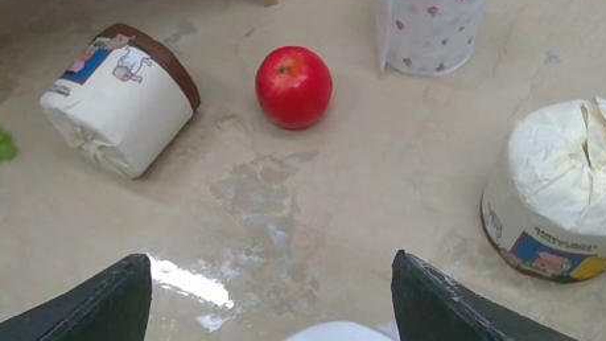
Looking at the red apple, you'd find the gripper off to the left in this shot.
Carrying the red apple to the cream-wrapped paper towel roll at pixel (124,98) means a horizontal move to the left in the frame.
